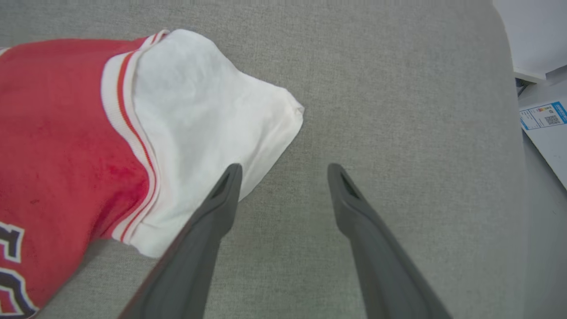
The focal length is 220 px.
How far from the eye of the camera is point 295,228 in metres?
0.162

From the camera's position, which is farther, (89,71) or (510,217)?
(510,217)

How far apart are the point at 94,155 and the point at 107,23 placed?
10.8 cm

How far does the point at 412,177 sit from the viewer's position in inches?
7.28

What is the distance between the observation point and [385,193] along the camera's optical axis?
178 mm

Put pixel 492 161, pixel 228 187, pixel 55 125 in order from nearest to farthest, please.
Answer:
pixel 228 187, pixel 55 125, pixel 492 161

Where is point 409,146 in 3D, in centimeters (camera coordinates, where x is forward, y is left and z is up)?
(18.8, -11.1, 0.9)

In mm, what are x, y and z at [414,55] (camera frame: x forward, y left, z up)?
(203, -126, 97)

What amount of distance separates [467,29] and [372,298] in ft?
0.986

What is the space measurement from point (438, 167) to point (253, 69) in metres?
0.182

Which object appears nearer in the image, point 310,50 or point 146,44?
point 146,44

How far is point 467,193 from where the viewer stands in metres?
0.196

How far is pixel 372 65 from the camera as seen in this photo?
19.2 centimetres

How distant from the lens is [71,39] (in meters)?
0.149

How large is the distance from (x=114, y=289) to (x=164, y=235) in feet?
0.197

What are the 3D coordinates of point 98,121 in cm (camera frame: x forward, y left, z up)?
(13.0, 11.3, 2.2)

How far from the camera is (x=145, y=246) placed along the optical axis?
0.128 metres

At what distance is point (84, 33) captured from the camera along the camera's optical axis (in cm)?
15.6

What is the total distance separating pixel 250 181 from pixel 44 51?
0.533 feet

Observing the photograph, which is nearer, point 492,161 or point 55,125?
point 55,125

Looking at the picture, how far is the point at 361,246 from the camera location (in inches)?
2.91

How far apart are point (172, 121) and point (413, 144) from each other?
192 millimetres

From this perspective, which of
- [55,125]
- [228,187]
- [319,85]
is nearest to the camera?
[228,187]
